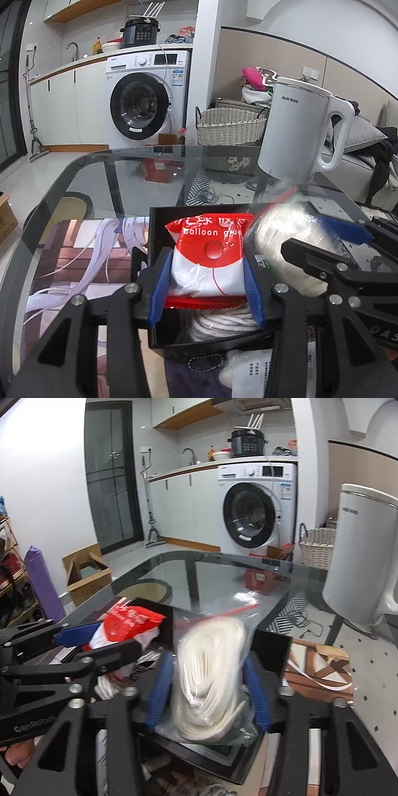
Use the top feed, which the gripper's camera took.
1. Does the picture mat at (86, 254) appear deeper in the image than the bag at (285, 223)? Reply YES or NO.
YES
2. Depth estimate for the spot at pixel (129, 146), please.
1351 millimeters
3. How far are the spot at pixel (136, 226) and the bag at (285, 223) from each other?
189 millimeters
